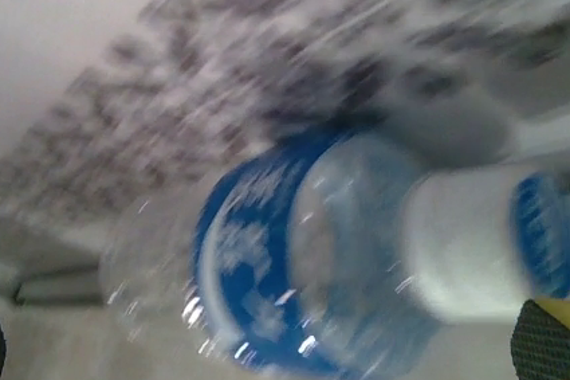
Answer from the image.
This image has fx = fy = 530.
To touch the white cap seen at (487, 241) and then the bottle seen at (278, 261), should the gripper travel to the right or left?
Left.
Which way would a fan aimed from the bottle seen at (278, 261) at the white cap seen at (487, 241) push the air, right or left as seen by the camera?
Right.
